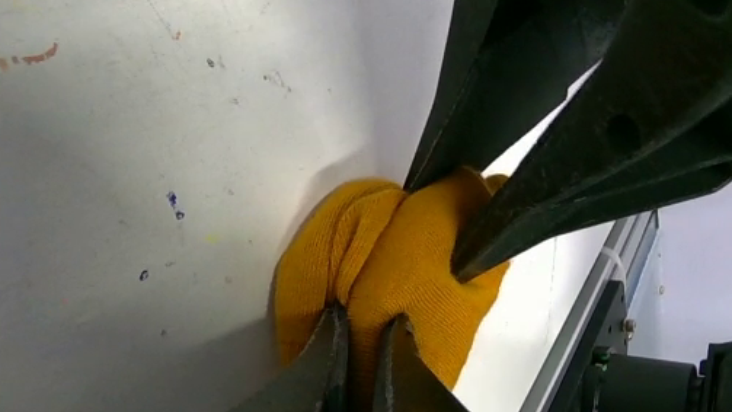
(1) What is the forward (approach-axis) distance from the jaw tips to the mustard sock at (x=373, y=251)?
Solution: 1.2 cm.
